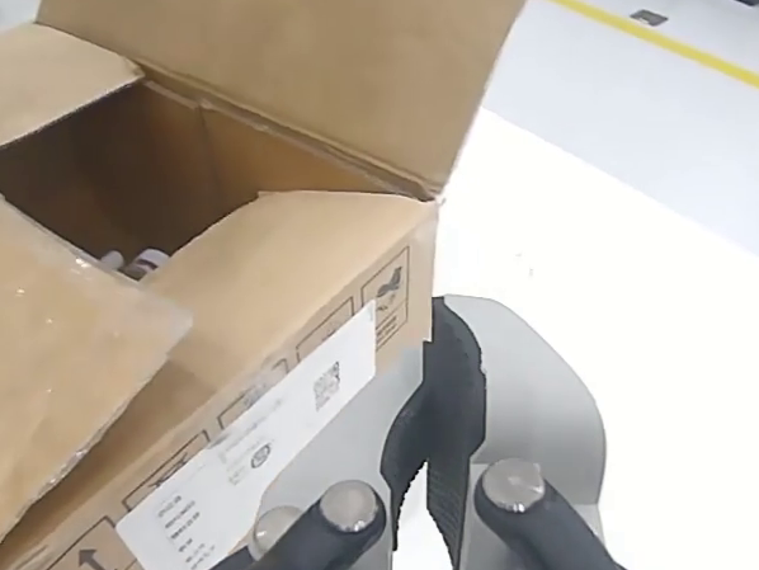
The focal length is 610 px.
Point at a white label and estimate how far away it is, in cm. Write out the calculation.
Location: (199, 514)
Edges: (142, 566), (375, 358)
Apparent span = √((375 − 142)² + (566 − 358)²) = 312 px
True span ≈ 12.2 cm
Distance = focal length × true span ÷ apparent span = 610 × 12.2 ÷ 312 = 23.9 cm
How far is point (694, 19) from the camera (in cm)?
228.3
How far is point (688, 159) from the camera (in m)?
1.675
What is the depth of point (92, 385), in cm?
17.5
